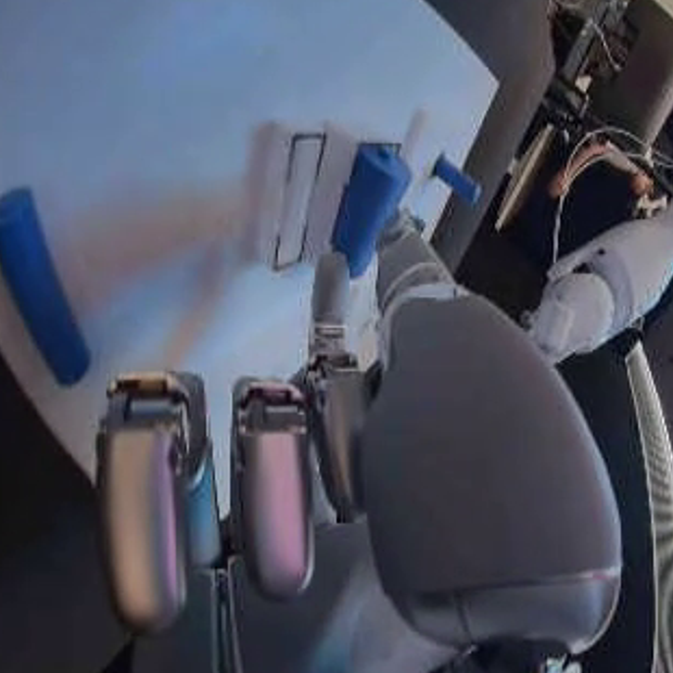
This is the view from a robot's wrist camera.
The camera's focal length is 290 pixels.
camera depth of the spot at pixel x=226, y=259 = 12.5 cm
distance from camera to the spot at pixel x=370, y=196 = 13.2 cm
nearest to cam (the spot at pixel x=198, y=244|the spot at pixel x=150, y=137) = the spot at pixel x=150, y=137
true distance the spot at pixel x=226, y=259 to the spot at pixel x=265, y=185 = 3.1 cm
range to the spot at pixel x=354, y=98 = 12.4 cm
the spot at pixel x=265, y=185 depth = 11.9 cm
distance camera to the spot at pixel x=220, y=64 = 7.4 cm
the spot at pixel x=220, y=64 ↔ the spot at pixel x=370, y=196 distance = 8.0 cm
